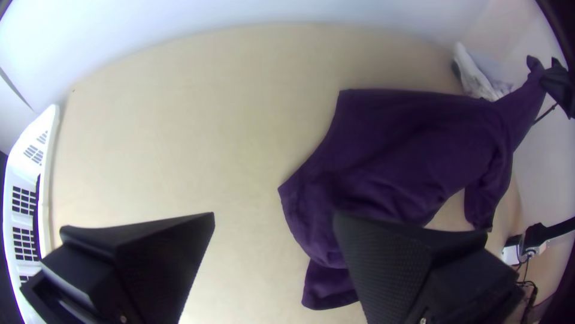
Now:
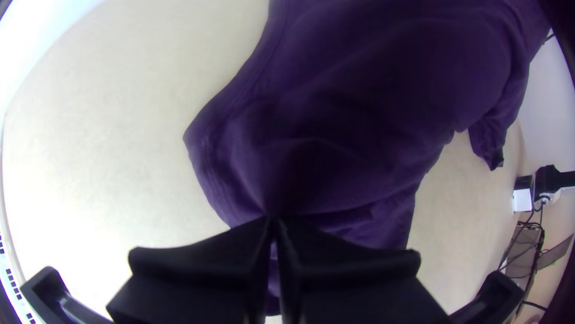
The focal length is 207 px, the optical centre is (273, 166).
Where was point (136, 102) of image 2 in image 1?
[253, 140]
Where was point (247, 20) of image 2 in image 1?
[331, 102]
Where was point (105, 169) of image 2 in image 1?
[218, 180]
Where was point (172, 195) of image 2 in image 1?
[274, 210]
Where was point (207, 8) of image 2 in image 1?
[304, 83]
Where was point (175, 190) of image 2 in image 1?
[277, 207]
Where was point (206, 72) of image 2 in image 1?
[306, 135]
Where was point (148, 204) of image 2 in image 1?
[254, 213]
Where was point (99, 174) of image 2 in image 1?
[210, 182]
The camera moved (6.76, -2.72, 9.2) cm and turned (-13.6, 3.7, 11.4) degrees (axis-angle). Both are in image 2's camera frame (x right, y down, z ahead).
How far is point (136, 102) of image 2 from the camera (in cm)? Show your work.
Same point in image 1: (253, 140)
Lens distortion: too large to triangulate
Estimated depth ≈ 14.7 cm
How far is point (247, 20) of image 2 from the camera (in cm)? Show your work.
Same point in image 1: (331, 102)
Lens distortion: too large to triangulate
Estimated depth ≈ 16.8 cm
